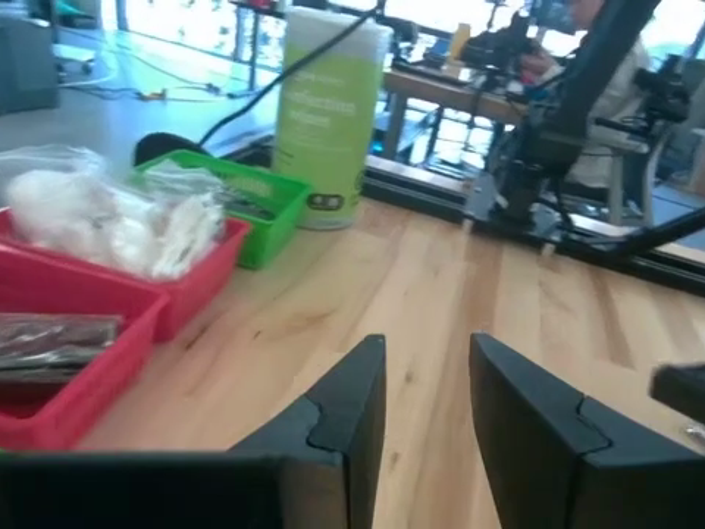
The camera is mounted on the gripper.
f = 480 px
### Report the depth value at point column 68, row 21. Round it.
173 in.

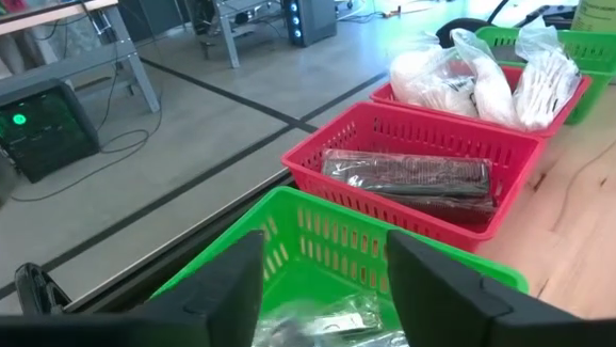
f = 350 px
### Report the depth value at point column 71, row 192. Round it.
78 in.

